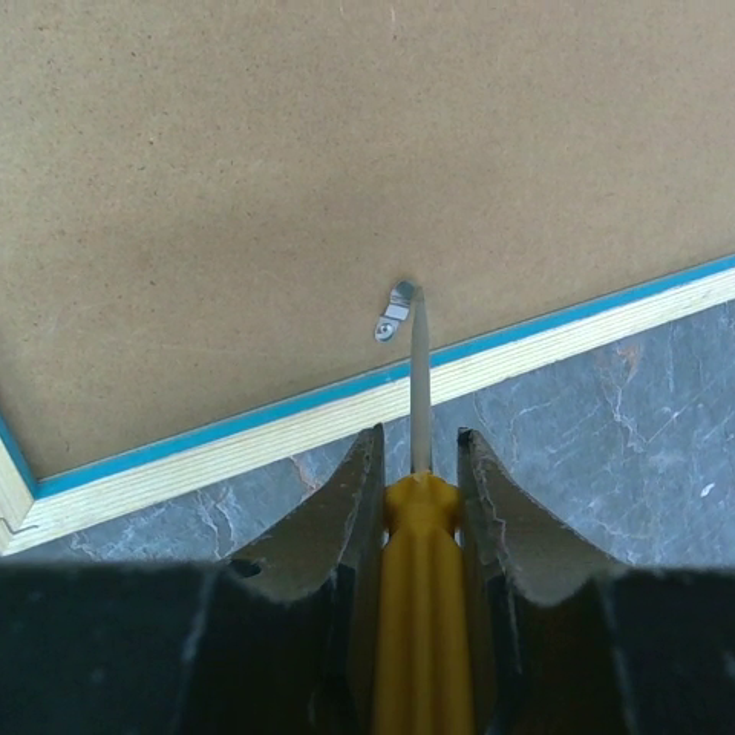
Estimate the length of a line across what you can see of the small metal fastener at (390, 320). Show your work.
Actual size ≈ 2.2 cm
Edges: (381, 342), (408, 282)
Apparent size = √((408 - 381)² + (342 - 282)²) = 66 px
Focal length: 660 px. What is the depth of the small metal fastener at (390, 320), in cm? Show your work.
Distance from the camera = focal length · actual size / apparent size = 660 · 2.2 / 66 = 22.0 cm
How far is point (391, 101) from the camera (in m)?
0.191
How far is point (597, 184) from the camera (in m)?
0.231
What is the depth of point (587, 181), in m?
0.229
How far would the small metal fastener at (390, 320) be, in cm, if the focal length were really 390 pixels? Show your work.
Distance from the camera = focal length · actual size / apparent size = 390 · 2.2 / 66 = 13.0 cm
